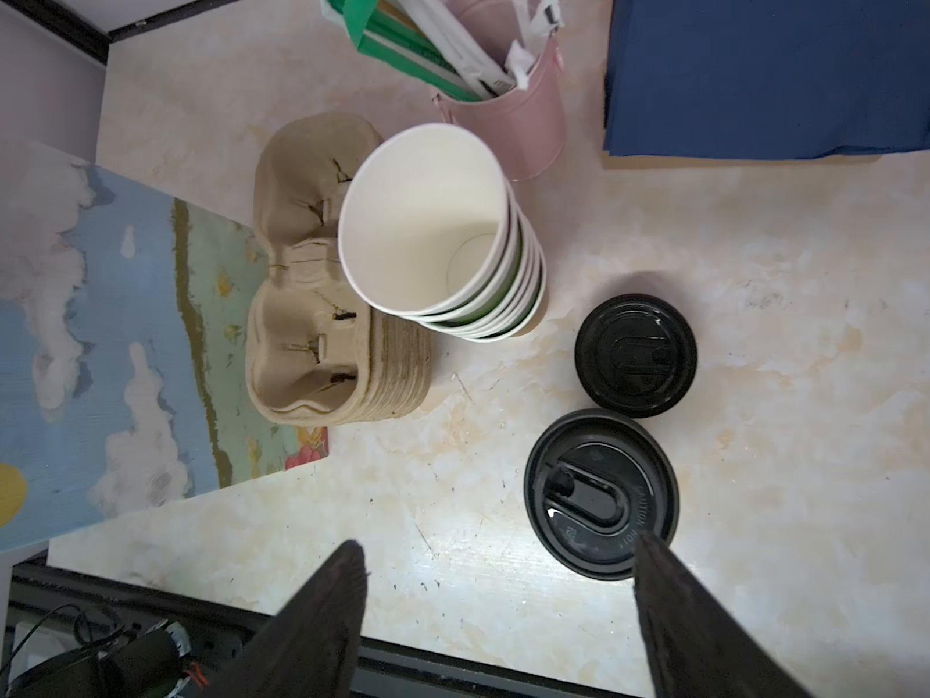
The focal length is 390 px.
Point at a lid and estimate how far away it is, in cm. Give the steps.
Position in the image: (601, 483)
Edges: (542, 543), (655, 442)
Apparent size = sqrt((655 - 542)^2 + (543 - 442)^2) = 152 px
Physical size ≈ 8.5 cm
Distance from the camera = focal length * physical size / apparent size = 390 * 8.5 / 152 = 21.8 cm
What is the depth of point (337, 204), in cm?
33.2
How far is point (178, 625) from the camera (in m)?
0.43
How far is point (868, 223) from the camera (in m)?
0.30
